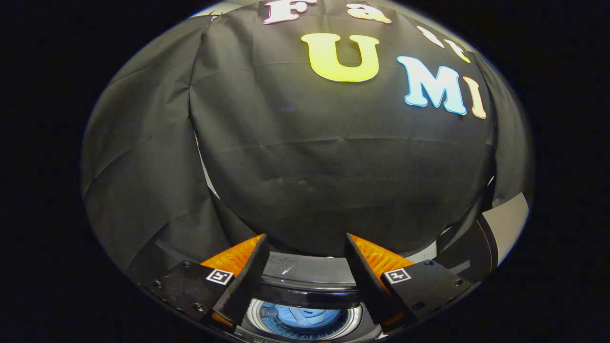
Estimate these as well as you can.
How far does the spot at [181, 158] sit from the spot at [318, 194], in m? 0.608 meters.
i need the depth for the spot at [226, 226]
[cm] 62.4 centimeters.
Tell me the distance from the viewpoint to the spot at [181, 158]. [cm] 41.1 centimeters.
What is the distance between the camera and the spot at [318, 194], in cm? 69.3 centimeters.
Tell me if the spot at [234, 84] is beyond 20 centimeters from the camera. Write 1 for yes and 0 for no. 1
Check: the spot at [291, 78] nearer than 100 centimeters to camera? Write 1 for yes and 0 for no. 1
